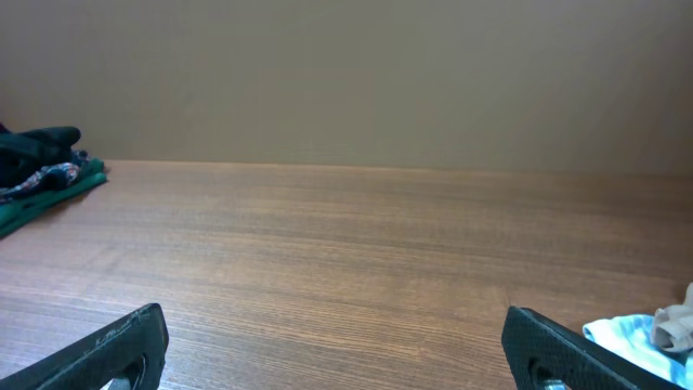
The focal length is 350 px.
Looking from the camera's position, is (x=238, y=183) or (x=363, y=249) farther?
(x=238, y=183)

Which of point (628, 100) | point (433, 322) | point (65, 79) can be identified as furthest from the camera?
point (65, 79)

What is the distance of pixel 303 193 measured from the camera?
557mm

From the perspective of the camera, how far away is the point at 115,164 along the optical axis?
0.730 metres

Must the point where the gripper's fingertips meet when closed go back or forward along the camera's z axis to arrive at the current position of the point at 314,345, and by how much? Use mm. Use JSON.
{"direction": "forward", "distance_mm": 207}

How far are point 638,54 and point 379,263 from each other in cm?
44.5

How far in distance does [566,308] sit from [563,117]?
1.062ft

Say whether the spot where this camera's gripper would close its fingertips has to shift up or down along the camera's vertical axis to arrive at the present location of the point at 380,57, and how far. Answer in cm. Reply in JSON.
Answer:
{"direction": "up", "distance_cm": 24.4}

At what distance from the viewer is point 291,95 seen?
0.599 metres

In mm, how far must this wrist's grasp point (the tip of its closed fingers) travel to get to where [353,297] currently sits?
263

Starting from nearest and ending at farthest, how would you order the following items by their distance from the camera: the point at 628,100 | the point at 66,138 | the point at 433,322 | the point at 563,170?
the point at 433,322 → the point at 628,100 → the point at 563,170 → the point at 66,138

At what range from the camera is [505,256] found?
38.9cm

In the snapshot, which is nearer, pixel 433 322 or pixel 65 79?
pixel 433 322

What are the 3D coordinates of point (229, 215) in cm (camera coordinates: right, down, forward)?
(-16.6, 3.1, 51.2)

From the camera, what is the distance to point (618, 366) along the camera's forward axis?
0.062 m

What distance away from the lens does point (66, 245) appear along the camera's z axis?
46.8 cm

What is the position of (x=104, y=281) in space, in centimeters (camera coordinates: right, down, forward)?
(-27.2, 9.9, 39.7)

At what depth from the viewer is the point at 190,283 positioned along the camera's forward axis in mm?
384

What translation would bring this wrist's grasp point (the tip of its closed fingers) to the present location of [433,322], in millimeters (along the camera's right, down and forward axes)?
(82, 80, 220)

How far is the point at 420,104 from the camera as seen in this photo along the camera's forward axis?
0.559m

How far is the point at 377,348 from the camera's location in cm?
29.5

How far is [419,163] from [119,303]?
1.546 ft

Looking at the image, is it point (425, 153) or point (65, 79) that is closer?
point (425, 153)

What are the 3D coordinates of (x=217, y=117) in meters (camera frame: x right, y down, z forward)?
(-0.234, -0.142, 0.652)

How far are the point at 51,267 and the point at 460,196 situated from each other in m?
0.544

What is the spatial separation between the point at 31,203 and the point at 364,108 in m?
0.545

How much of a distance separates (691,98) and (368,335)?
543 millimetres
